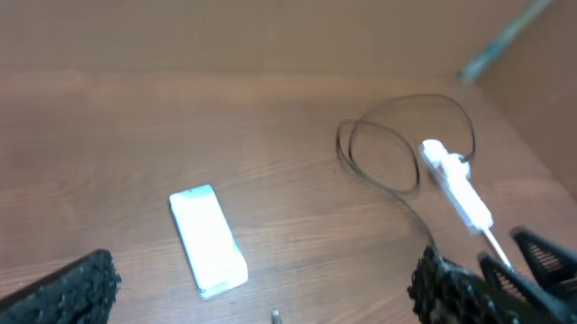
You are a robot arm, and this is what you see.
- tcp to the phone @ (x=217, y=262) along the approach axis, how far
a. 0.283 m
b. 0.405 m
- a.
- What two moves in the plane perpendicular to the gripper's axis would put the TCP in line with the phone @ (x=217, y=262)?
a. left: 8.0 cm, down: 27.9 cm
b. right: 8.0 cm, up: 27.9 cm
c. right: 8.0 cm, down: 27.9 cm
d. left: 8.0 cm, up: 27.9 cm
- a.
